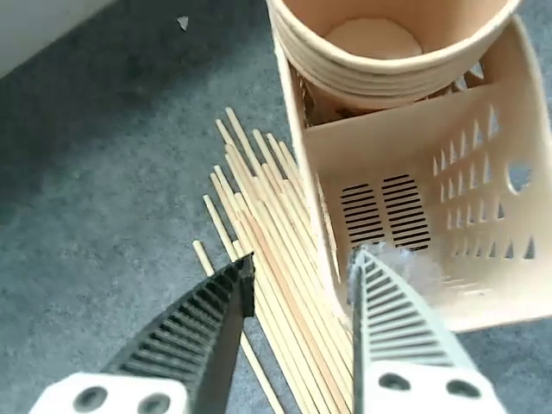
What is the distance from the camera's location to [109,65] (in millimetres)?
326

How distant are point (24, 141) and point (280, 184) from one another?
0.227 meters

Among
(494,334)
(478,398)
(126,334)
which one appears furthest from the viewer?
(126,334)

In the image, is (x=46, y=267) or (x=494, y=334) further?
(x=46, y=267)

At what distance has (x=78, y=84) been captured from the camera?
1.081 feet

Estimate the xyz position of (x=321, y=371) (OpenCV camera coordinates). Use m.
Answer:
(0.031, 0.111, 0.264)

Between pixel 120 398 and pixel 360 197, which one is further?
pixel 360 197

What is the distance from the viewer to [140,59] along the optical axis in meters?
0.321

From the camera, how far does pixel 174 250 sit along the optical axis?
29.9 centimetres

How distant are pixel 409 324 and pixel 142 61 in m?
0.305

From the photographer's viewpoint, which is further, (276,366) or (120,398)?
(276,366)

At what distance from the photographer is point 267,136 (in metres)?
0.291

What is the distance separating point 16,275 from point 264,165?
226 millimetres

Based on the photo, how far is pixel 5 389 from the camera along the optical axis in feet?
1.037

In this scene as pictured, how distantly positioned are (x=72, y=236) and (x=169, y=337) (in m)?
0.263

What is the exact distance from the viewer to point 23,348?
0.315 metres

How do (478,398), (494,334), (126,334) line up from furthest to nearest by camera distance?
(126,334) → (494,334) → (478,398)

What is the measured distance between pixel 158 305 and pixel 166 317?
0.212 m

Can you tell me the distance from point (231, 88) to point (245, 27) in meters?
0.050

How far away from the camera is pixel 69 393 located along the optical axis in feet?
0.238

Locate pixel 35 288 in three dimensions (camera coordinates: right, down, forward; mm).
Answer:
(-195, 66, 318)

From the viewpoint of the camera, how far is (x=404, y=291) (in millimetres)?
106

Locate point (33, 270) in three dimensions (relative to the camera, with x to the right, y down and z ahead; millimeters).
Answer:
(-198, 52, 320)
